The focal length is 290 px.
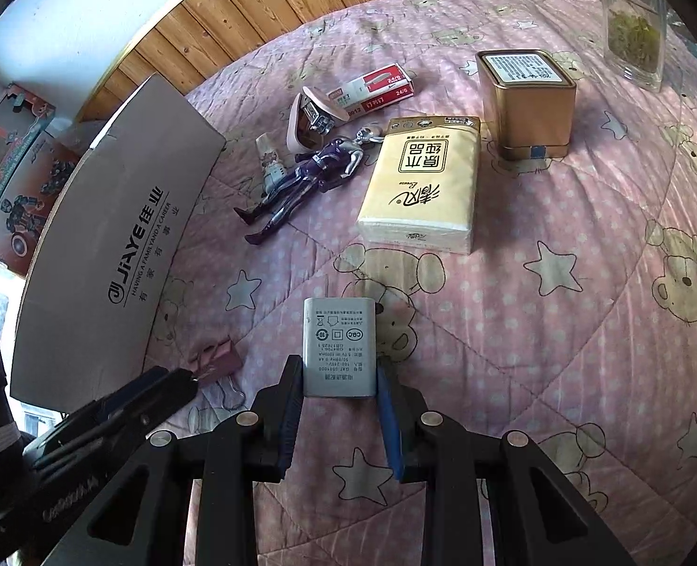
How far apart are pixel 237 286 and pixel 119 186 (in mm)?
136

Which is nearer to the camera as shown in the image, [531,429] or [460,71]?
[531,429]

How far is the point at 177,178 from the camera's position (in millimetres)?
223

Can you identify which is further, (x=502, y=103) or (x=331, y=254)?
(x=331, y=254)

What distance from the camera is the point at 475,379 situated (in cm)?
10.7

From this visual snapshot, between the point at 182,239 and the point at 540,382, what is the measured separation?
11.12 inches

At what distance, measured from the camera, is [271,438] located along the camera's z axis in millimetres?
71

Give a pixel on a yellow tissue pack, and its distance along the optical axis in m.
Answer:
(421,186), 0.121 m

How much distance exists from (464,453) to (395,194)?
10.6 cm

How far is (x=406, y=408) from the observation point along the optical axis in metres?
0.086

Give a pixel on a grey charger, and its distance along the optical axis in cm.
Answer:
(339, 346), 11.3 cm

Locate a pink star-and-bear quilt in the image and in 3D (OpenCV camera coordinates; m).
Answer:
(551, 299), at (0.089, 0.007, 0.104)

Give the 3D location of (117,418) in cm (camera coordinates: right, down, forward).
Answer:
(-10.0, 5.8, 8.5)

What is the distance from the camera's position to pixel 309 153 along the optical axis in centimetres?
19.1

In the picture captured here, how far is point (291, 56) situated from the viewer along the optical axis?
0.323m

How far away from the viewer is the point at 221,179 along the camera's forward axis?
9.60 inches

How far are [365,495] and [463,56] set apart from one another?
0.323 metres

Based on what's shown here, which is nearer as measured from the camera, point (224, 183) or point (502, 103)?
point (502, 103)

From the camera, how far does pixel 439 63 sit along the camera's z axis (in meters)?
0.192

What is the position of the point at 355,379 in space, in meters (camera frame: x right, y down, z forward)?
(0.003, 0.038, 0.109)
